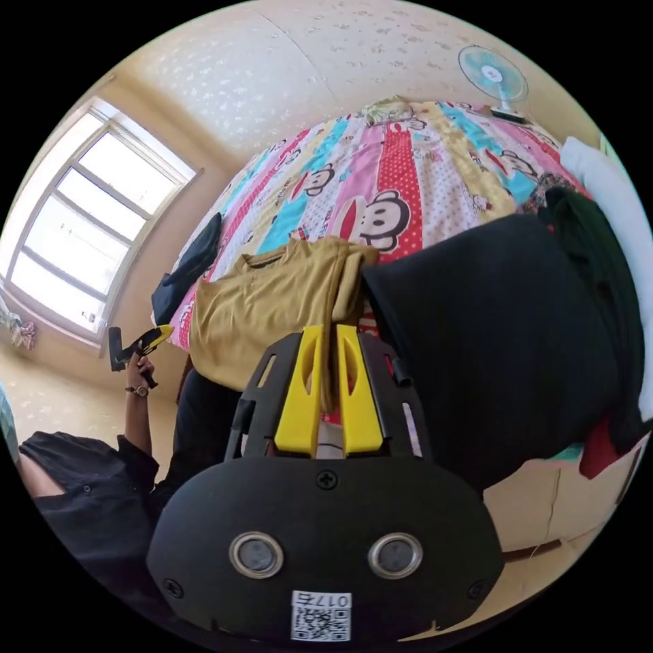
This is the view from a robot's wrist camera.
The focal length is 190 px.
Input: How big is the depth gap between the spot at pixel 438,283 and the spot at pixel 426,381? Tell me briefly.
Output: 1.1 inches.
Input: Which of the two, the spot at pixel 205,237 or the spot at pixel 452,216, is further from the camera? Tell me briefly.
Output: My answer is the spot at pixel 205,237.
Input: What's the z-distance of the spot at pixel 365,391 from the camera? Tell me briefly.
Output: 3.0 inches from the camera.
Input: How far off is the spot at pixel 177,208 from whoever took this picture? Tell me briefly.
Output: Close to 48.7 inches.
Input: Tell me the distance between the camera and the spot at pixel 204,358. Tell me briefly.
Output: 18.4 inches or so.
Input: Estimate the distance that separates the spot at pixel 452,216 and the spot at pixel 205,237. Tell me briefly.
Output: Just about 39.3 inches.
